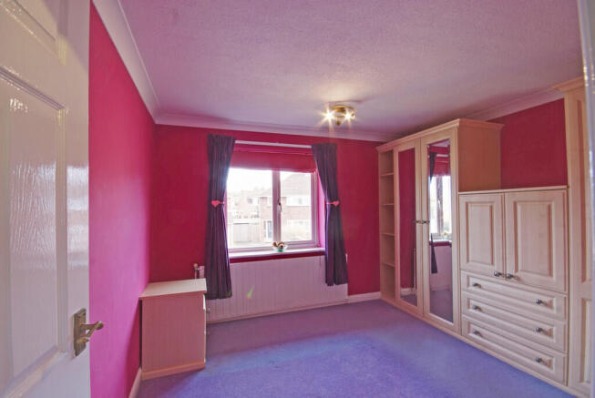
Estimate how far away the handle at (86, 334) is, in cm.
71.0
